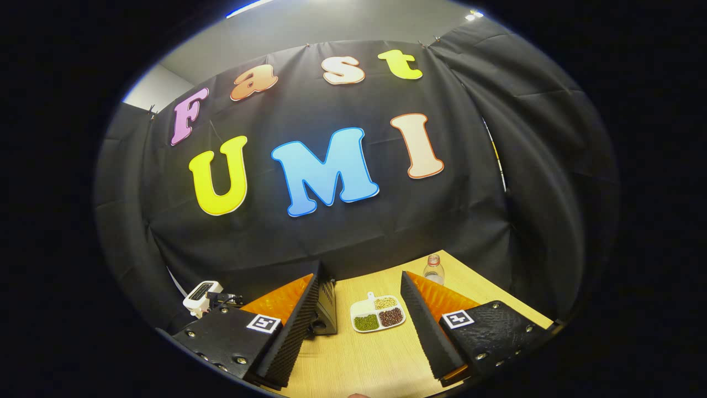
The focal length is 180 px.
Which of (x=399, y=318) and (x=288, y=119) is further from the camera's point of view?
(x=288, y=119)

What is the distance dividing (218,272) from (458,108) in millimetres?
1455

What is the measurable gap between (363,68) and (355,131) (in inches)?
16.80

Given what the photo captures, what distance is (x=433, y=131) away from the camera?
67.9 centimetres

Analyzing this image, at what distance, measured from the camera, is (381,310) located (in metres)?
0.440

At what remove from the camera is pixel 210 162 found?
0.546m

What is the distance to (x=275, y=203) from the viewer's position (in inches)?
24.00

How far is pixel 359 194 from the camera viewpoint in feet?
2.112

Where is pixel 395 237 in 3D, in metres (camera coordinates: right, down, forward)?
(0.163, 0.158, 0.691)

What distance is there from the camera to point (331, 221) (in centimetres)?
64.3

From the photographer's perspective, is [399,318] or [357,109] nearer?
[399,318]

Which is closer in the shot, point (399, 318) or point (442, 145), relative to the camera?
point (399, 318)

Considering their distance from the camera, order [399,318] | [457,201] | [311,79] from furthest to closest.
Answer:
[457,201]
[311,79]
[399,318]

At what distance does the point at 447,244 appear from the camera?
2.440 ft

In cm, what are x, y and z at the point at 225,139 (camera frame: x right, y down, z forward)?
(-54.1, -30.0, 55.1)

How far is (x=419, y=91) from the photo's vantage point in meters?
0.660

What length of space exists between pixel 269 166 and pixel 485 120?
1060 millimetres

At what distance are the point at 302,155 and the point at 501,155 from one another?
3.044 ft

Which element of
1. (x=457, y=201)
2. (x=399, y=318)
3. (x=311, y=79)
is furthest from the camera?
(x=457, y=201)

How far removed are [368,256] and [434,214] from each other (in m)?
0.343

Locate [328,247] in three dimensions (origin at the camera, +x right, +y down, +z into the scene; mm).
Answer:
(-102, 192, 652)

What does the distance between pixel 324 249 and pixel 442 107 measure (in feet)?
2.999

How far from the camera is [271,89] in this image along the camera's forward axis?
564mm
